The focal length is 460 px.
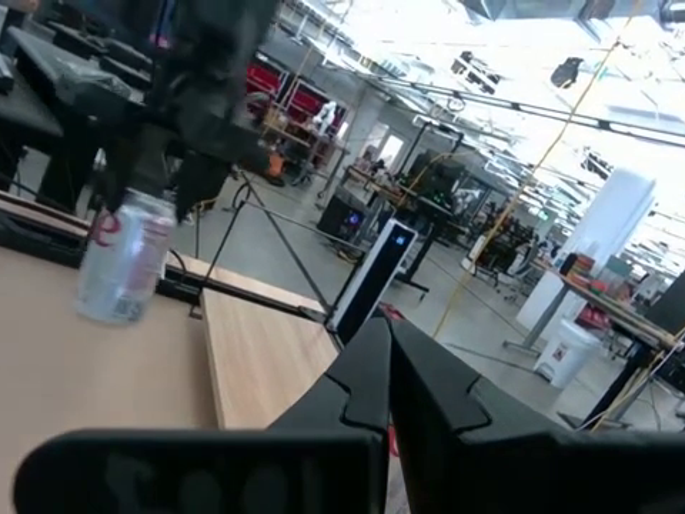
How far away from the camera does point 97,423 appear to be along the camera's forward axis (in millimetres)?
403

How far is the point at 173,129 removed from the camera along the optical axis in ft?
1.216

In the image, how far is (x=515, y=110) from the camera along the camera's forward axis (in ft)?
15.770

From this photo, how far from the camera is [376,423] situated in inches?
2.39

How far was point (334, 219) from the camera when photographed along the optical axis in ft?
15.690

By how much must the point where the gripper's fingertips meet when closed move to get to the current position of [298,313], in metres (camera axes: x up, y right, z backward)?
(-0.077, -0.086, -0.687)

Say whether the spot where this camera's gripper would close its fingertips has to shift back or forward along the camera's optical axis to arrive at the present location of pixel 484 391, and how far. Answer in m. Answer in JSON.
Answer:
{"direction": "back", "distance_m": 0.040}

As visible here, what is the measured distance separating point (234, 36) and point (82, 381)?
0.344 metres

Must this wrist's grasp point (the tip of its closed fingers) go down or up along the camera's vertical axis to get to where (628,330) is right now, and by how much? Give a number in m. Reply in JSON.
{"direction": "down", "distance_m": 0.478}

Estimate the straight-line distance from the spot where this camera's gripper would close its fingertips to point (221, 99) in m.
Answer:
0.313

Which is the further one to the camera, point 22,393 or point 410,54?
point 410,54

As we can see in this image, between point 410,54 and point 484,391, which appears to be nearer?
point 484,391

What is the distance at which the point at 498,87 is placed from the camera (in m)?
4.831

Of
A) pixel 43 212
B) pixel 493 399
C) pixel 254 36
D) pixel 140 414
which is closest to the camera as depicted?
pixel 493 399

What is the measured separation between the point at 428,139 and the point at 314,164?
1259mm

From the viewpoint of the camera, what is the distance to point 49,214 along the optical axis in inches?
26.25

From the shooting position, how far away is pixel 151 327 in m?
0.586

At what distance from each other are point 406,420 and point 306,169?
4.995 metres

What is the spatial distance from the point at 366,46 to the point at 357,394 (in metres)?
5.339

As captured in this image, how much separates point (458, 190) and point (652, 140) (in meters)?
1.800

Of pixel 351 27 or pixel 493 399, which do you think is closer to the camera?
pixel 493 399

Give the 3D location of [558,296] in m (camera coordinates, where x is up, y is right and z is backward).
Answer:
(-0.398, 2.198, -4.668)

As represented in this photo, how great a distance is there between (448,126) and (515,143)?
72.5cm

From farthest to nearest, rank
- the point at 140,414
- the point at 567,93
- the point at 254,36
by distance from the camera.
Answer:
the point at 567,93, the point at 140,414, the point at 254,36

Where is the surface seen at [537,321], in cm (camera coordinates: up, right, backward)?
(-67.7, 203.5, -480.0)

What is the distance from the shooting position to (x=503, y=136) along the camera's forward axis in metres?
4.886

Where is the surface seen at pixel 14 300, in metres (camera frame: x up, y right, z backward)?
(-0.047, -0.355, -0.498)
